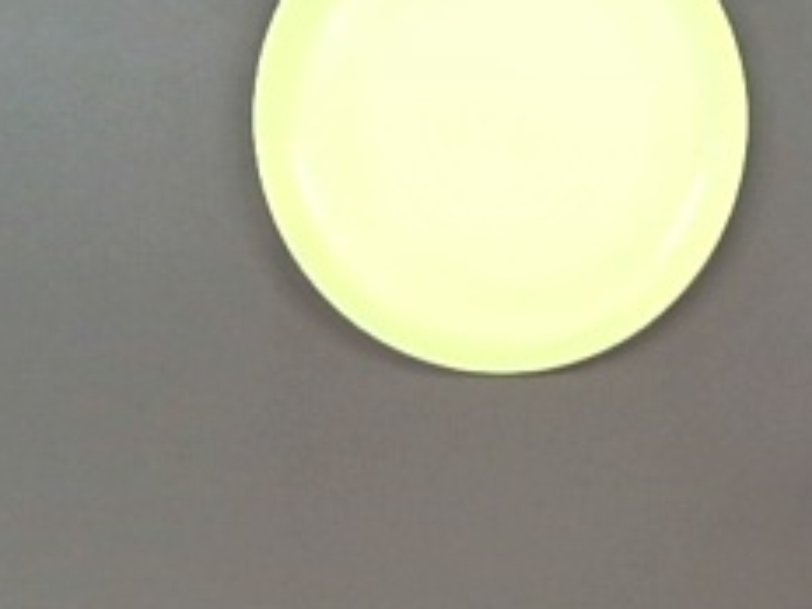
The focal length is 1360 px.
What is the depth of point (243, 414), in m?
0.543
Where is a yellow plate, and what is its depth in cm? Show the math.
Position in the image: (498, 117)
Edge pixels: (253, 119), (747, 119)
Span in pixels = 747 - 253 = 494 px
Physical span ~ 18.4 cm
Depth = focal length * physical span / span in pixels = 1360 * 18.4 / 494 = 50.7 cm
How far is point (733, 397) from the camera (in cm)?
54.5
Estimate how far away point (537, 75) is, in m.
0.510
